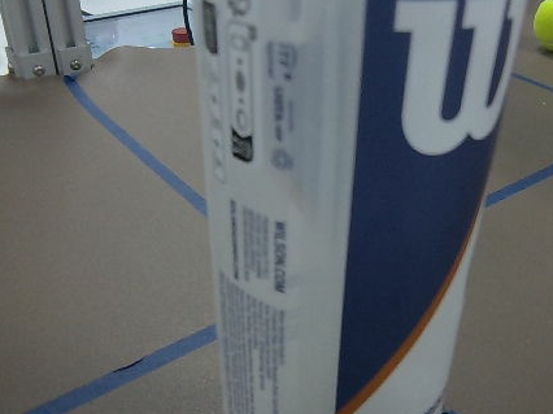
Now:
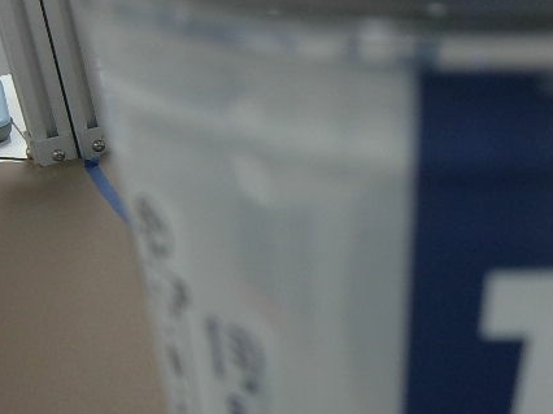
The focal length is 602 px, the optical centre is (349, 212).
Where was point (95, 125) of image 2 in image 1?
[73, 44]
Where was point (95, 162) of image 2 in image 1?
[73, 78]
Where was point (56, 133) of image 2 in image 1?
[37, 49]
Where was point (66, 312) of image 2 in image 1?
[61, 192]
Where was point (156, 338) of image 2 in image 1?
[142, 210]
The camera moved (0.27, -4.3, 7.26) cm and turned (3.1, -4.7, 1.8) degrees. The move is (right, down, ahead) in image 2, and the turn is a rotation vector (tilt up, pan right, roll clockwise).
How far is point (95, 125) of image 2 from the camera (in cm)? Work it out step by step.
In image 1: (73, 44)
Lens distortion: small
Corrected for the turn = (73, 44) rotated by (-3.1, 4.7, -1.8) degrees = (129, 91)
Parallax in x = 129 − 95 = 34 px
Pixels from centre = 129 − 349 = -220 px
Depth = (focal length × move right − pixels from centre × move ahead) ÷ parallax = (602 × 0.27 − (-220) × 7.26) ÷ 34 = (162.54 − (-1597.2)) ÷ 34 = 1759.74 ÷ 34 = 51.8 cm
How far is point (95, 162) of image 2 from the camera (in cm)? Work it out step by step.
In image 1: (73, 78)
Lens distortion: small
Corrected for the turn = (73, 78) rotated by (-3.1, 4.7, -1.8) degrees = (130, 123)
Parallax in y = 123 − 162 = -39 px
Pixels from centre = 123 − 212 = -89 px
Depth = (focal length × move down − pixels from centre × move ahead) ÷ parallax = (602 × (-4.3) − (-89) × 7.26) ÷ (-39) = (-2588.6 − (-646.14)) ÷ (-39) = -1942.46 ÷ (-39) = 49.8 cm
